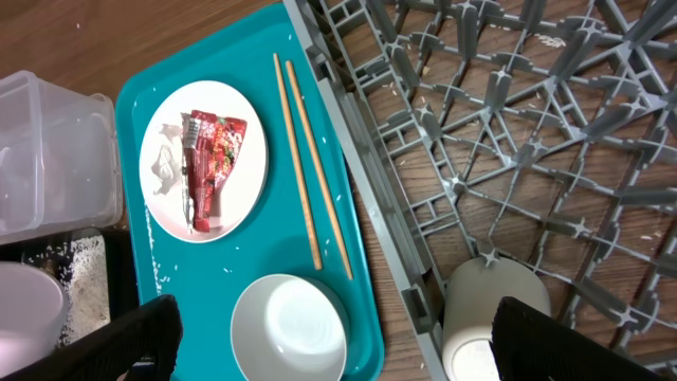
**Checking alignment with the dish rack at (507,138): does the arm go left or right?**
right

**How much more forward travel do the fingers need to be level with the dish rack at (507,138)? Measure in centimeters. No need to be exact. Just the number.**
20

